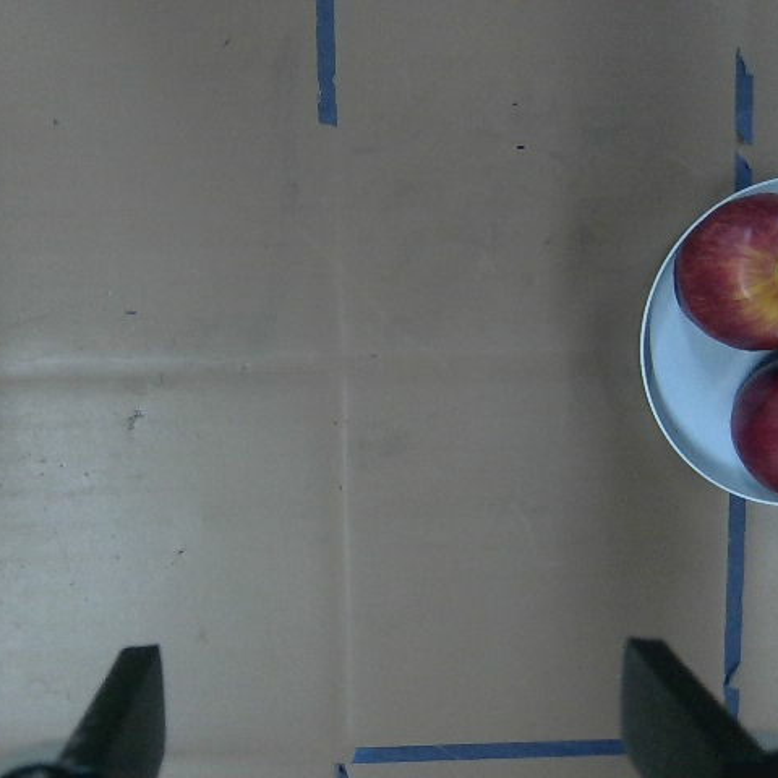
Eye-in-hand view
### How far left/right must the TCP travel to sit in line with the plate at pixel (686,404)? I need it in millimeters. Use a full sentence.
The sideways correction needed to align the end effector with the plate at pixel (686,404) is 184 mm to the right.

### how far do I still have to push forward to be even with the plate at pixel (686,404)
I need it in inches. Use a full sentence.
Along the tool axis, the plate at pixel (686,404) sits beyond the tool tip by 10.5 in.

